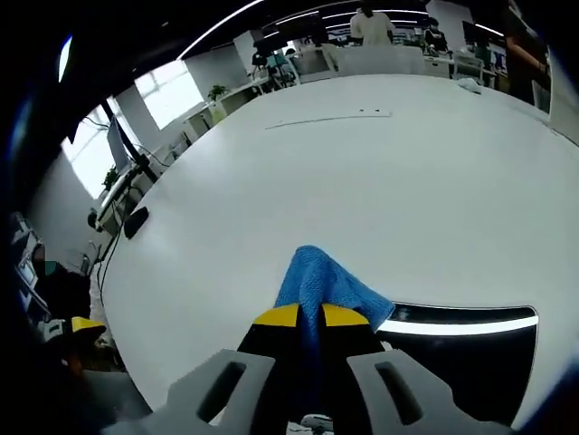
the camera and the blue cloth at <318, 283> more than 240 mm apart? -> no
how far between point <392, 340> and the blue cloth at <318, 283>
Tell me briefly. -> Looks like 67 mm.
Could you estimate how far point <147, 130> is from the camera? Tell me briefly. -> Its depth is about 3048 mm.
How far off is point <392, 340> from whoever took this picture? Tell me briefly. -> Maybe 98 mm.
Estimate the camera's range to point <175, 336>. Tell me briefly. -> Maybe 146 mm.
